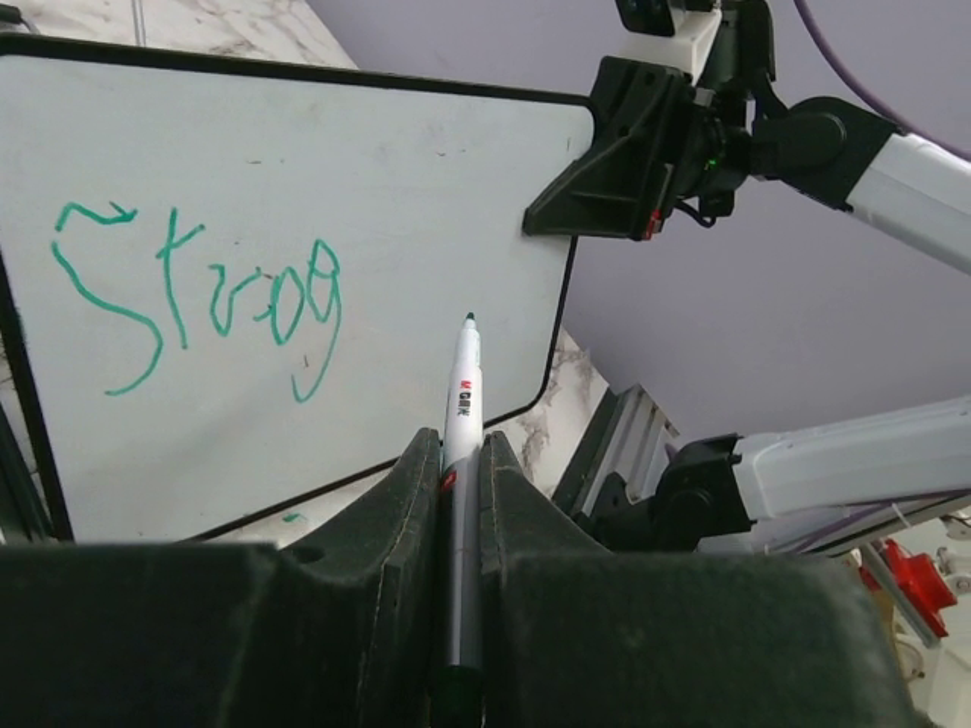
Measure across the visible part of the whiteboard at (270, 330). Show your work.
Real size: about 20.4 cm
Opposite edges: (252, 512), (298, 67)
Apparent size = sqrt((298 - 252)^2 + (512 - 67)^2) = 447 px
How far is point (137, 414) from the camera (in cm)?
23.5
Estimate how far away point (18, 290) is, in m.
0.192
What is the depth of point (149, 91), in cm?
19.4
